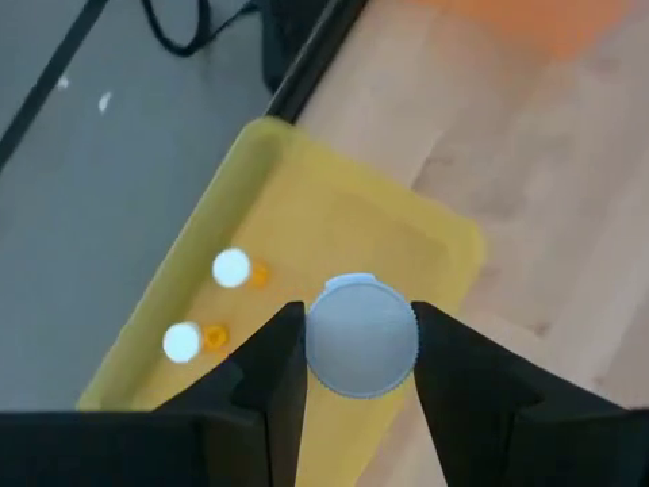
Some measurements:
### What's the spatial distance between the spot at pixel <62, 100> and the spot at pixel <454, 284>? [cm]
roughly 147.7 centimeters

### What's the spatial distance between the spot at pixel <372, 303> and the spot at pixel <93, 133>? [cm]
roughly 148.0 centimeters

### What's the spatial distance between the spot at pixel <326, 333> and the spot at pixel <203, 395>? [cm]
roughly 3.8 centimeters

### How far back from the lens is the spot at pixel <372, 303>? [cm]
Estimated at 9.6 centimeters.

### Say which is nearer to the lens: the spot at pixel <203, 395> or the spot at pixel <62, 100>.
The spot at pixel <203, 395> is the nearer one.

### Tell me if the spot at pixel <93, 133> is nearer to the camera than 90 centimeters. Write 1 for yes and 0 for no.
0

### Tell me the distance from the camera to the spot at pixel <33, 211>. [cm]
The camera is 133.3 centimeters from the spot at pixel <33, 211>.

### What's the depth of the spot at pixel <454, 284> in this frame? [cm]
Estimated at 32.2 centimeters.

